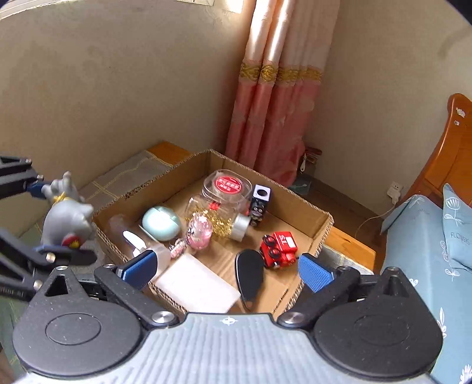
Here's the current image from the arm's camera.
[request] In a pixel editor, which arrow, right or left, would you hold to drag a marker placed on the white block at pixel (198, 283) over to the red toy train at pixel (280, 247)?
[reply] right
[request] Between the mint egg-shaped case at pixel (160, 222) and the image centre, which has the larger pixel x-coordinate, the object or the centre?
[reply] the centre
